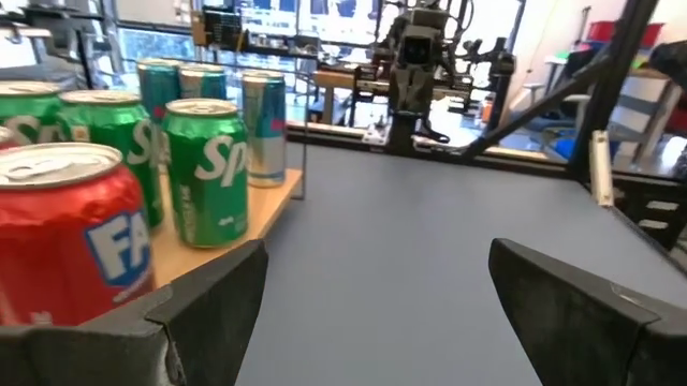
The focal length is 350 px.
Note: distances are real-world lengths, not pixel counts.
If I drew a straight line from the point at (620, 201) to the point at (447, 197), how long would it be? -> Around 50.3 cm.
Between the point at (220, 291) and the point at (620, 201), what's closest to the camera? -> the point at (220, 291)
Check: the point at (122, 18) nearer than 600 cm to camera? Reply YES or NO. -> YES
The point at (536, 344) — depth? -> It's 8.5 cm away.
